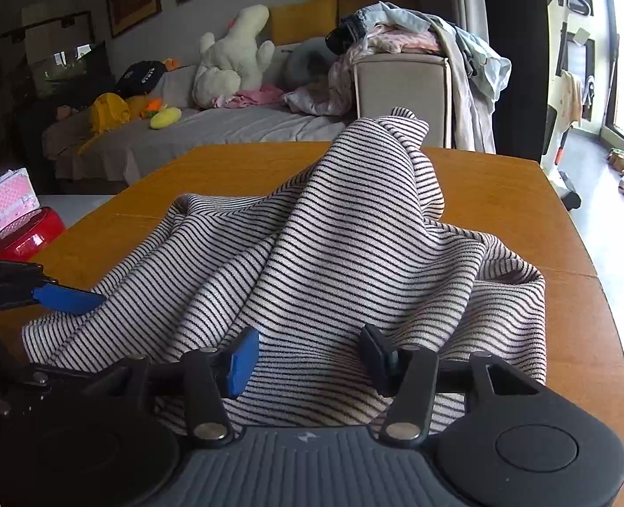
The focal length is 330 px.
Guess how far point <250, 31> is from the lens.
1.350 meters.
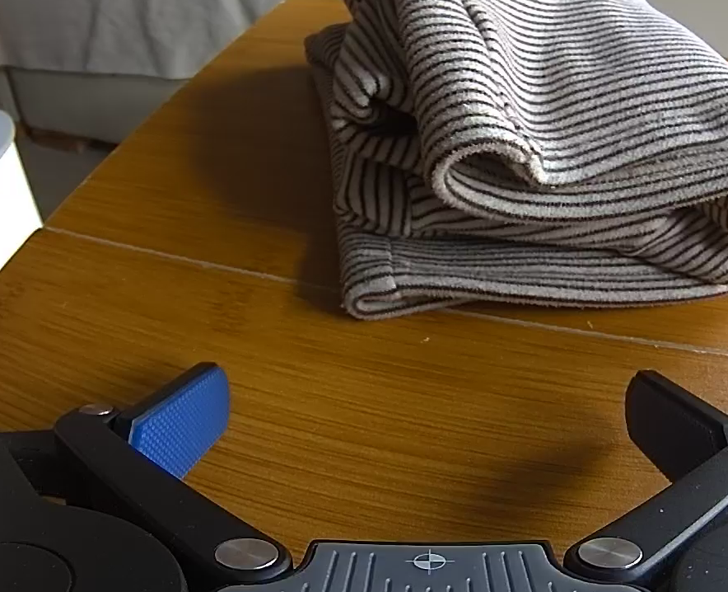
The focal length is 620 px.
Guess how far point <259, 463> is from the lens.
0.150 meters.
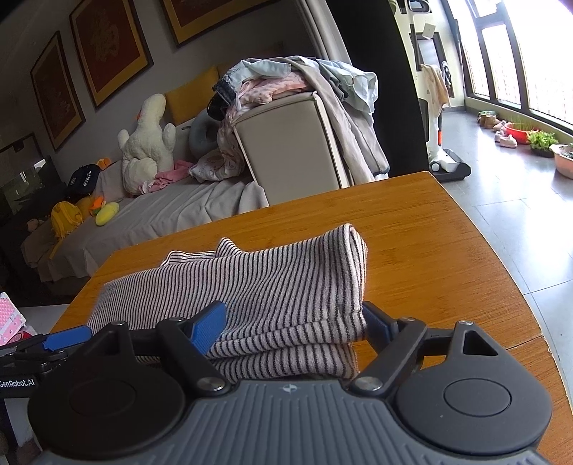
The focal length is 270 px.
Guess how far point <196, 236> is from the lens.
0.379 meters.
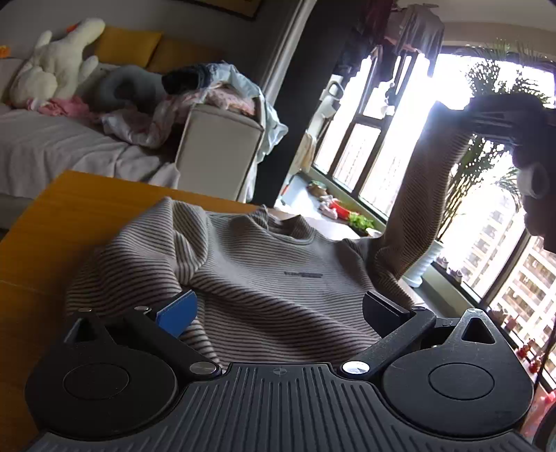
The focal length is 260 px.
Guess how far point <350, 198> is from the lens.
2.999 meters.
